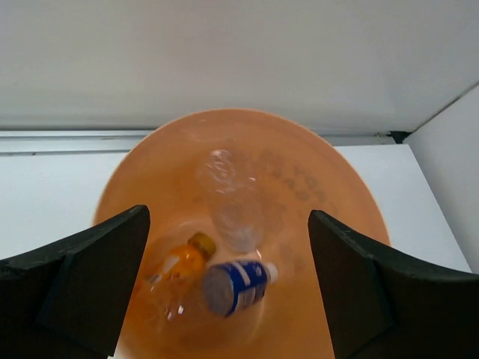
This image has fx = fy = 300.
in the image, relative to the blue-labelled bottle near column 236, row 285, is the bin near column 337, row 194 left or right?
Right.

In the frame, is the orange-yellow bottle near column 176, row 273 to the right or to the left of the bin near column 337, row 194?
Left.

To bring the orange-yellow bottle near column 176, row 273 over to the bin near column 337, row 194, does the robot need to move it down or up in the image?
Up.

Hey, quick question: would the blue-labelled bottle near column 236, row 285 be narrow enough for the gripper if the fingers open to 4 inches? (Y/N)
Y.

